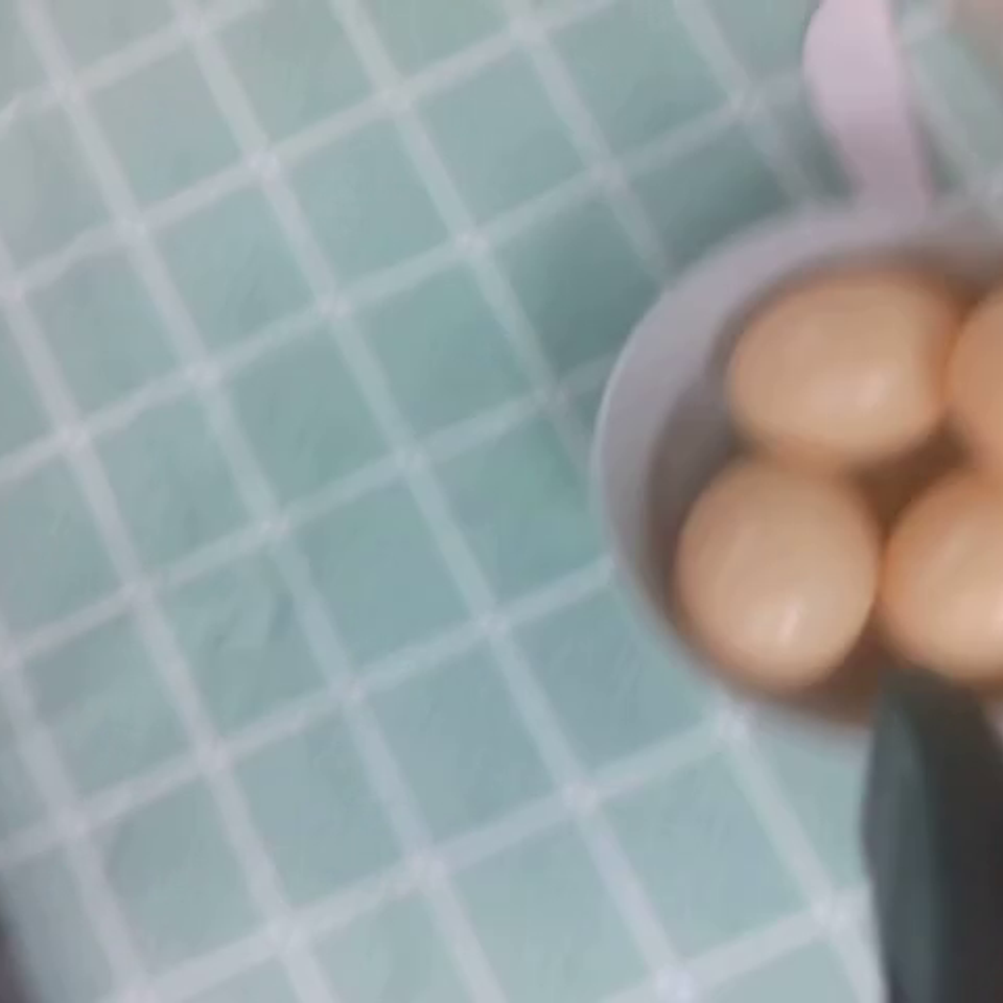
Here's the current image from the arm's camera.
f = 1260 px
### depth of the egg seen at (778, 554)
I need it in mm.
Its depth is about 264mm.

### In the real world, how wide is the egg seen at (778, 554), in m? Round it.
roughly 0.04m

